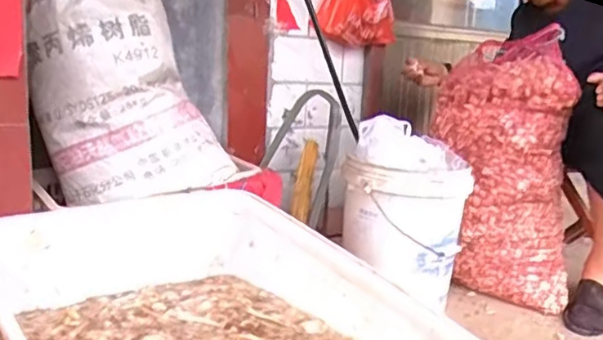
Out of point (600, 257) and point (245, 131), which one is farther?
point (245, 131)

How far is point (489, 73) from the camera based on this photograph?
1.495m

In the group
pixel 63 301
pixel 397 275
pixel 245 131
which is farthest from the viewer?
pixel 245 131

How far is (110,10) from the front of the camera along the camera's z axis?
125.9cm

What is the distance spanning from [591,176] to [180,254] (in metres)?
0.992

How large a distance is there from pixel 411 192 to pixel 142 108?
0.604 m

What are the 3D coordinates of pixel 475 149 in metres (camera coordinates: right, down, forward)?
(0.424, -0.049, 1.455)

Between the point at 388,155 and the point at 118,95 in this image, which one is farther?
the point at 388,155

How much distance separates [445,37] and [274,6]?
0.704m

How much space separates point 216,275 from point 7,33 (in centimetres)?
63.2

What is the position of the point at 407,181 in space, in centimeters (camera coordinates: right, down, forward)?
(23.2, 2.4, 131.2)

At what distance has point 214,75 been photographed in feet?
5.435

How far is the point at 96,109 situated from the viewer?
3.951 ft

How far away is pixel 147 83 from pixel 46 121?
224 millimetres

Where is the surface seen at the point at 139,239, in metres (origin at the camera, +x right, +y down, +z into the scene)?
(-0.319, 0.136, 1.177)

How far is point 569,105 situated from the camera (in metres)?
1.437

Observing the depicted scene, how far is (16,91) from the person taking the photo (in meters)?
1.060

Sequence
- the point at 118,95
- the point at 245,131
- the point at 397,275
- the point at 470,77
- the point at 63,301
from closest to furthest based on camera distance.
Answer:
1. the point at 63,301
2. the point at 118,95
3. the point at 397,275
4. the point at 470,77
5. the point at 245,131

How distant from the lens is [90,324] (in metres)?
1.020

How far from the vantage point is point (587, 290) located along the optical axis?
57.27 inches

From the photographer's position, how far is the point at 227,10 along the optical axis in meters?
1.632

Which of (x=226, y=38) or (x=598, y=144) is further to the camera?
(x=226, y=38)

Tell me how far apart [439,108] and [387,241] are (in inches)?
16.38
